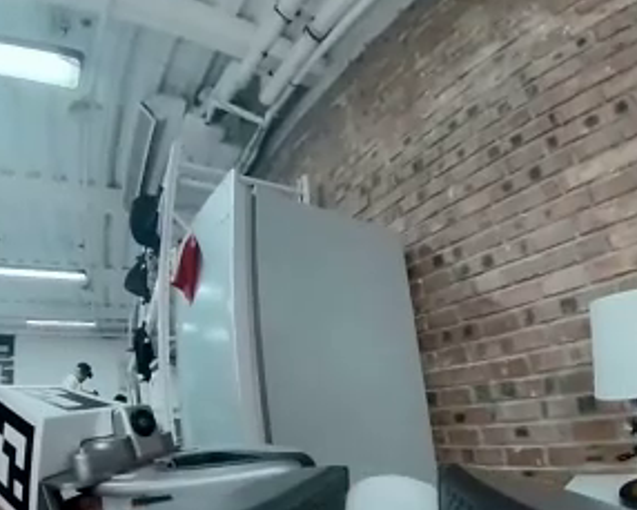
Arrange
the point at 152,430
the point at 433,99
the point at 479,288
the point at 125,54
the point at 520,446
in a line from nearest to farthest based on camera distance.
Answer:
the point at 152,430 → the point at 520,446 → the point at 479,288 → the point at 433,99 → the point at 125,54

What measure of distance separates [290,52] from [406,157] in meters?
0.917

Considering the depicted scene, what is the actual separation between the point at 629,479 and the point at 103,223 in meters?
4.752

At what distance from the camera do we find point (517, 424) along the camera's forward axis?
0.681 m

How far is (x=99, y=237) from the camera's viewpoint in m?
4.125

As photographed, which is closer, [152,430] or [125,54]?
[152,430]

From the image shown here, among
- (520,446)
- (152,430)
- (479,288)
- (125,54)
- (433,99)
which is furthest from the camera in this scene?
(125,54)

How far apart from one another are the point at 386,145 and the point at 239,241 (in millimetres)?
854

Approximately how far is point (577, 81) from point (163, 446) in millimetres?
1094

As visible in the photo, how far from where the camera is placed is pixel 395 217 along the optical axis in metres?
1.211

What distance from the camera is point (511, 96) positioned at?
2.859 ft

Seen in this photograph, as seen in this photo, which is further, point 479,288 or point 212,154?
point 212,154

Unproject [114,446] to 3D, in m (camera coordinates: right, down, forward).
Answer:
(-0.125, 0.105, 0.171)

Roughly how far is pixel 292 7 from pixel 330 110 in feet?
1.783

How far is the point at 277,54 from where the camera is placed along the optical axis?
5.618 feet

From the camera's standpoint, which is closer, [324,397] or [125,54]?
[324,397]

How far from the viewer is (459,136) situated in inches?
40.08

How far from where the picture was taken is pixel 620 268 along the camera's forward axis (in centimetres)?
55.3

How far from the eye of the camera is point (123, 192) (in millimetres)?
2988

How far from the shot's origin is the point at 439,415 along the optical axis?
2.924 feet

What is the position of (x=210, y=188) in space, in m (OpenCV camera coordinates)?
(-0.467, -0.292, 1.493)

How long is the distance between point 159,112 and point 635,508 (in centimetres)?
278.6

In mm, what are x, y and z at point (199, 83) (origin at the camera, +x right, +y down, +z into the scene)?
(-853, -1202, 2330)
